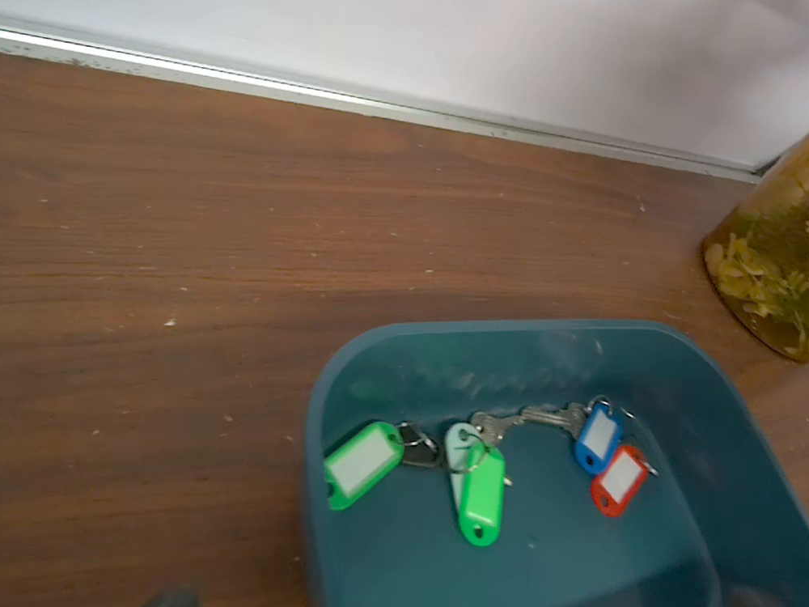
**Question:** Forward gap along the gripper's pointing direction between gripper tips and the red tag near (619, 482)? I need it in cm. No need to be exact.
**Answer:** 17 cm

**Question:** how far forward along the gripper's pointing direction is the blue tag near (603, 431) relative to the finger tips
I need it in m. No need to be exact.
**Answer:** 0.19 m

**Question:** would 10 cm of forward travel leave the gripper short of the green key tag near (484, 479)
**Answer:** yes

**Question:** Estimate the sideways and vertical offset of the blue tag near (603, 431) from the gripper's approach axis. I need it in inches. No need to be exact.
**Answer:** 4 in right; 5 in down

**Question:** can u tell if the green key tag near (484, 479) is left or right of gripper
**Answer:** right

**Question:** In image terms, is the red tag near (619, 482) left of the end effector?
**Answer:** no

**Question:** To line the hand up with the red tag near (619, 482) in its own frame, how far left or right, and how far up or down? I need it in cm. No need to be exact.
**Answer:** 10 cm right; 15 cm down

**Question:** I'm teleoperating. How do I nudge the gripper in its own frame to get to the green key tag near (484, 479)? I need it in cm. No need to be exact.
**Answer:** 2 cm right; 12 cm down; 14 cm forward

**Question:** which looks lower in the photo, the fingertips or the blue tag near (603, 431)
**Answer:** the fingertips

